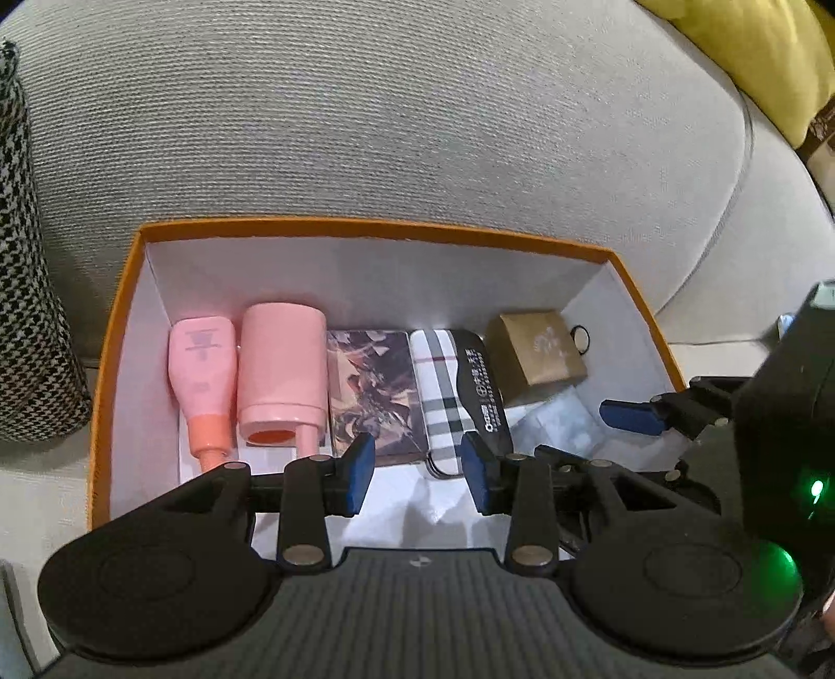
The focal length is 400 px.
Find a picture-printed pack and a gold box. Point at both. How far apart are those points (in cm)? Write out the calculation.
Picture-printed pack: pixel (373, 387), depth ≈ 24.2 cm
Gold box: pixel (538, 355), depth ≈ 26.6 cm
Offset across the image ≈ 11.2 cm
Depth offset = 26.6 - 24.2 = 2.4 cm
Straight-line distance = sqrt(offset across the image^2 + depth offset^2) = sqrt(11.2^2 + 2.4^2) = 11.5 cm
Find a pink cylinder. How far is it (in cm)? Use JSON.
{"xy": [282, 366], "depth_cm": 20.4}
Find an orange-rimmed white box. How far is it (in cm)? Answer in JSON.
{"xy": [366, 227], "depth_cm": 19.2}
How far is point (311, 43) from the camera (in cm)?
13.8
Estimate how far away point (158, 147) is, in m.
0.146
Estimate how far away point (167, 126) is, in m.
0.141
